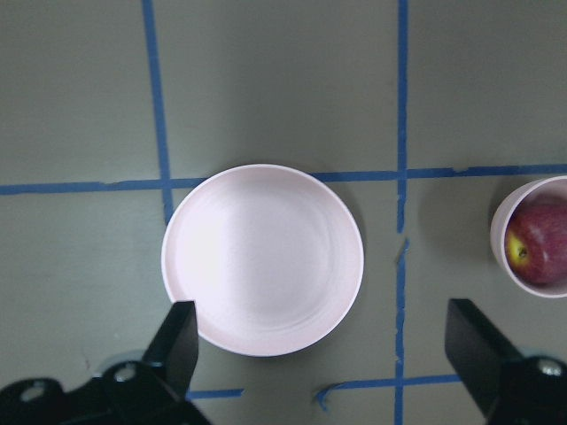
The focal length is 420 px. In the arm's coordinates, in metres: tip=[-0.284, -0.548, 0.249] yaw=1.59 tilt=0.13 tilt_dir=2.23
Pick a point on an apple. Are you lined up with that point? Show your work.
Apple: pixel (536, 230)
Spot straight below the gripper: (280, 215)
Gap right in the image ≈ 0.235 m
Gap up in the image ≈ -0.013 m
Image right, in the arm's axes = (cos(yaw), sin(yaw)) = (cos(1.59), sin(1.59)) = (-0.019, 1.000)
Image up, in the arm's axes = (-sin(yaw), cos(yaw)) = (-1.000, -0.019)
Move = gap right · image right + gap up · image up = 0.235 · (-0.019, 1.000) + (-0.013) · (-1.000, -0.019) = (0.009, 0.235) m
Goal = tip + move = (-0.284, -0.548) + (0.009, 0.235) = (-0.275, -0.313) m
Distance to move = √(0.009² + 0.235²) = 0.235 m
Lined up (within 0.02 m)? 0.235 ≥ 0.02, so no
